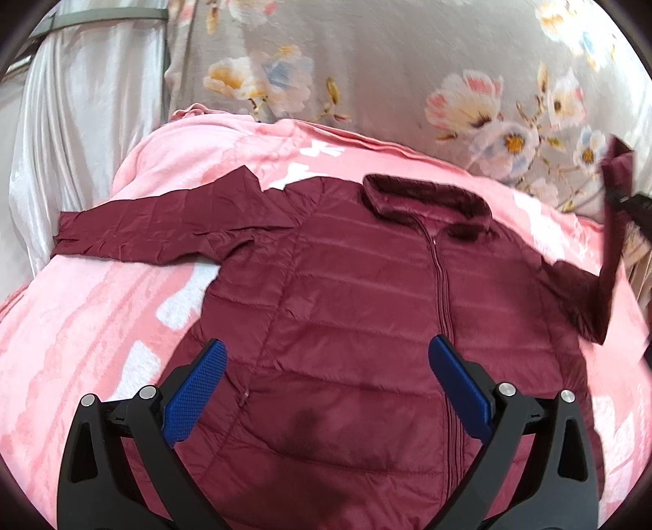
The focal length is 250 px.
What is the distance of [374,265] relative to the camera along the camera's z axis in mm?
293

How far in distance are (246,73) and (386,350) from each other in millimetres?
654

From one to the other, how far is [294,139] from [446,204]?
0.377m

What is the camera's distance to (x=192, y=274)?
0.269 m

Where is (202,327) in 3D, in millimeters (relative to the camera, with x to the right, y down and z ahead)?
(-116, 58, 210)

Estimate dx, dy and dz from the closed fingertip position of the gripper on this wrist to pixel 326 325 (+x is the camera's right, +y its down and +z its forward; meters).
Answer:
(0.001, 0.021, 0.095)

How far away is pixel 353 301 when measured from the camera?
0.819ft

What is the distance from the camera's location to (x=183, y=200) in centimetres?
35.9

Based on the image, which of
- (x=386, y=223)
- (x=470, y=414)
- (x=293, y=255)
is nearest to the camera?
(x=470, y=414)

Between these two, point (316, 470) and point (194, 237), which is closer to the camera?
point (316, 470)

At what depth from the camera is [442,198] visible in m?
0.406

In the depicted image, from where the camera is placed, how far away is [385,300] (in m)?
0.254

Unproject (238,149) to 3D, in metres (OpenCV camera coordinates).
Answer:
(-0.174, -0.230, 0.439)

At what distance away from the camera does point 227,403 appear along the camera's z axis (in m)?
0.162

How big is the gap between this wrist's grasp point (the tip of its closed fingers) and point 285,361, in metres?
0.085

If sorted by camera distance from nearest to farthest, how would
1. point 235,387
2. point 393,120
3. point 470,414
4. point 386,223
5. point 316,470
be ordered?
point 470,414 < point 316,470 < point 235,387 < point 386,223 < point 393,120

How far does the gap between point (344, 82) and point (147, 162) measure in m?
0.467

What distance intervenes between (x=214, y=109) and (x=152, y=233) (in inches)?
17.34

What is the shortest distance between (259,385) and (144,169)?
49.9 centimetres

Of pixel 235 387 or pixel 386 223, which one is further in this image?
pixel 386 223

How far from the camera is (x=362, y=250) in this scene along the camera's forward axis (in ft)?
1.019

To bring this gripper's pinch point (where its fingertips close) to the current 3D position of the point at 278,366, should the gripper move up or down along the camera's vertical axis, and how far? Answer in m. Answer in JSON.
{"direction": "down", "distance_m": 0.048}

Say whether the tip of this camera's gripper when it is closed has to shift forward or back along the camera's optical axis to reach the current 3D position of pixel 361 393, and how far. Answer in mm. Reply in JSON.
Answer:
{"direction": "forward", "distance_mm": 46}

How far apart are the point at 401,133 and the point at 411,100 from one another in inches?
3.82

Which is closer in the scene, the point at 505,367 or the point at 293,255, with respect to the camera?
the point at 505,367

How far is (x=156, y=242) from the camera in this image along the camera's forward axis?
29.1 cm

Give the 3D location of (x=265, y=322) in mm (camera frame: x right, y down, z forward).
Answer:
(-56, 53, 222)
